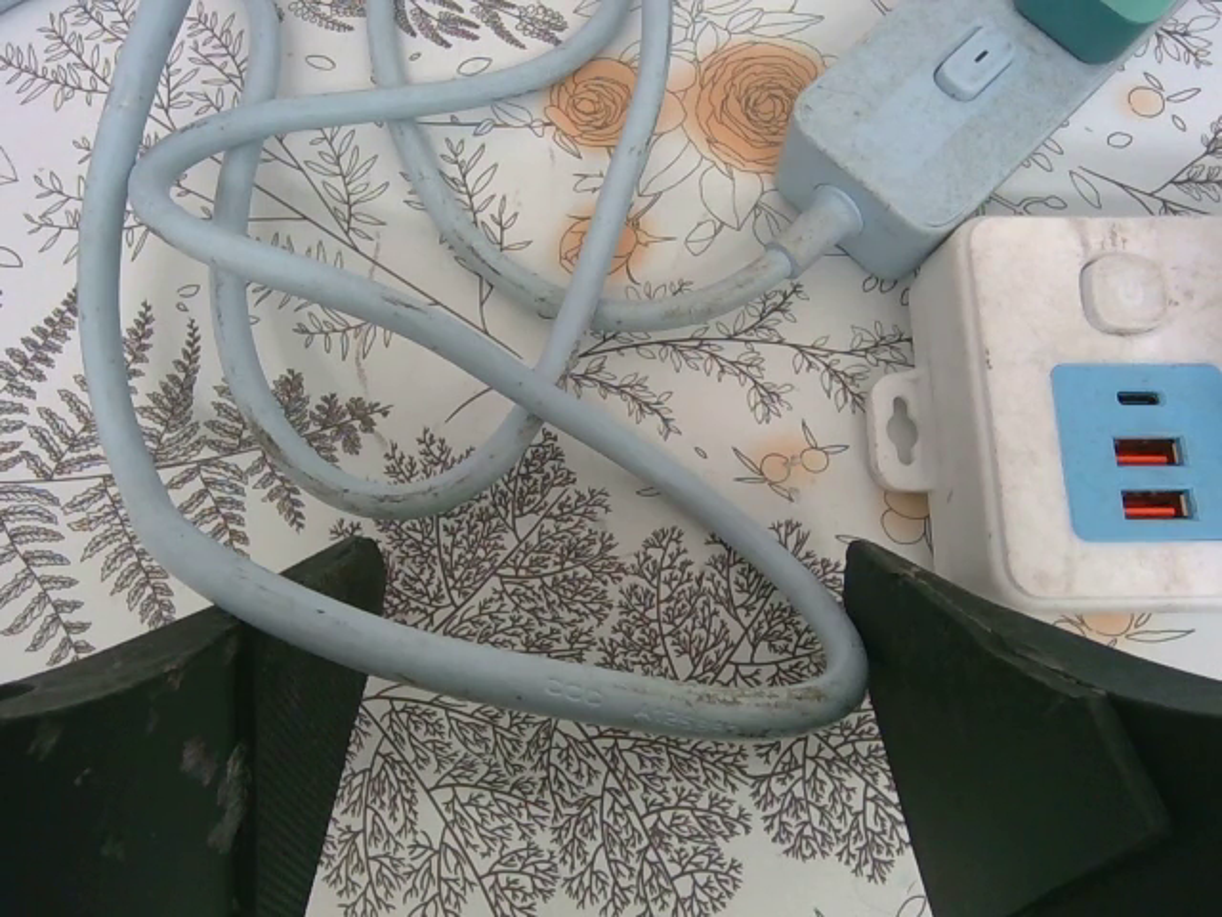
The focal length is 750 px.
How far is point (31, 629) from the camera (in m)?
0.162
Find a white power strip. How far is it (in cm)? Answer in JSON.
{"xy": [1062, 390], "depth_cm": 14.0}
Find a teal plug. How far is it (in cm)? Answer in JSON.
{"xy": [1096, 29], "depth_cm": 15.0}
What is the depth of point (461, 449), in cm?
16.9
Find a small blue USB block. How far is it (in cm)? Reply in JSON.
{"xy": [1138, 425], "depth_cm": 13.9}
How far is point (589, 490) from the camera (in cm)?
16.7
